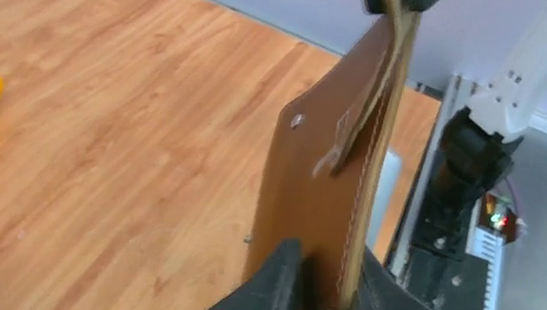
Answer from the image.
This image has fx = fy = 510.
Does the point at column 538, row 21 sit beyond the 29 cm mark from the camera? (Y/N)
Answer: Y.
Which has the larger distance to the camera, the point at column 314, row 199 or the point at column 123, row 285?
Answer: point at column 123, row 285
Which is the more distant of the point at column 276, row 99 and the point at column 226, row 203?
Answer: point at column 276, row 99
